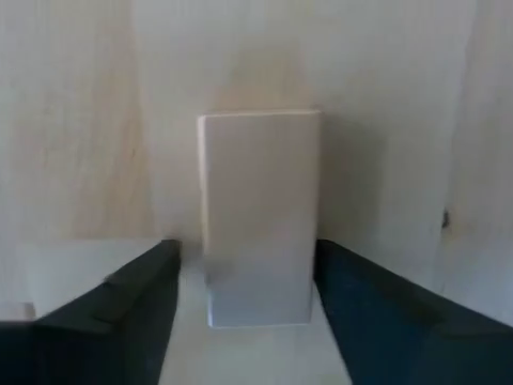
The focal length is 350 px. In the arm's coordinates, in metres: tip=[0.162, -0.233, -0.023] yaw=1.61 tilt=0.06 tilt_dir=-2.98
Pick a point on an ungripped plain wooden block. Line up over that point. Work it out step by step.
Ungripped plain wooden block: at (260, 214)
Going straight down, the gripper lands at: (255, 256)
Offset right in the image ≈ 0.000 m
Offset up in the image ≈ 0.020 m
Image right, in the arm's axes = (cos(yaw), sin(yaw)) = (cos(1.61), sin(1.61)) = (-0.039, 0.999)
Image up, in the arm's axes = (-sin(yaw), cos(yaw)) = (-0.999, -0.039)
Move = offset right × image right + offset up × image up = 0.000 × (-0.039, 0.999) + 0.020 × (-0.999, -0.039) = (-0.020, -0.001) m
Target = tip + move = (0.162, -0.233) + (-0.020, -0.001) = (0.142, -0.234) m
Distance to move = √((-0.020)² + (-0.001)²) = 0.02002 m
Lined up before the move (within 0.02 m)? 0.02002 ≥ 0.02, so no
